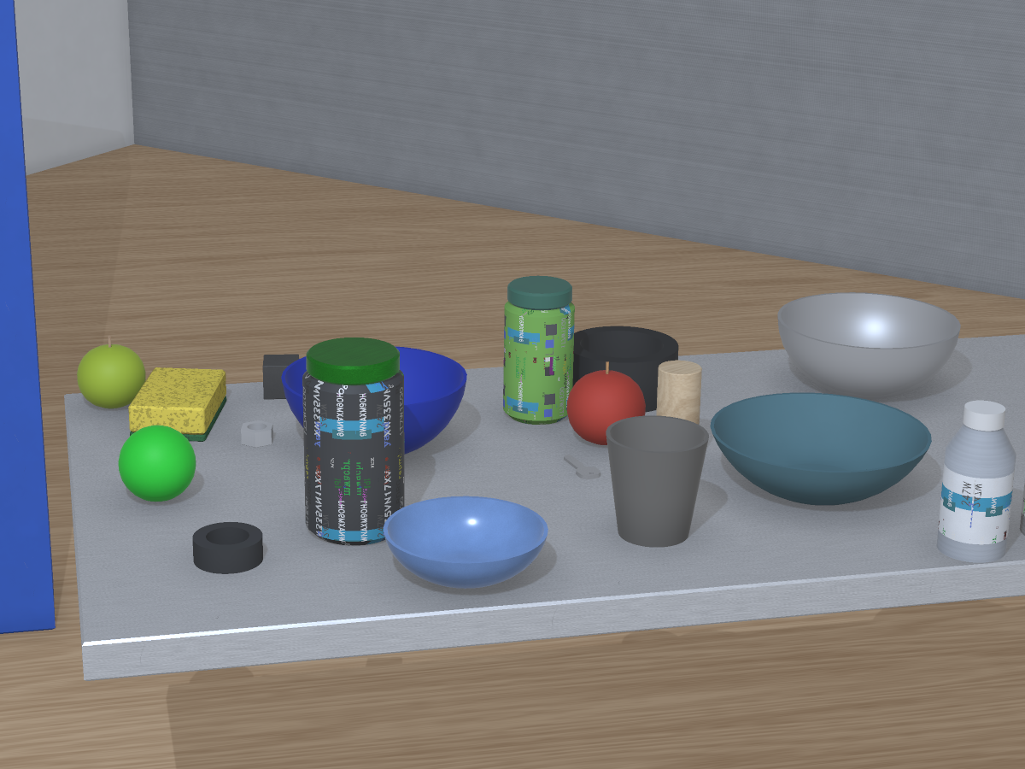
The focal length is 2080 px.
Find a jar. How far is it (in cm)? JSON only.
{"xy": [353, 439], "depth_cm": 154.7}
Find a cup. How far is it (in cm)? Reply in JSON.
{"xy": [655, 477], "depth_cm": 155.9}
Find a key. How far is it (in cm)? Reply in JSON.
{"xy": [582, 468], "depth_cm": 172.5}
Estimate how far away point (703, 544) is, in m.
1.59
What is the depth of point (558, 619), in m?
1.50
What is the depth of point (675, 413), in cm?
171.7
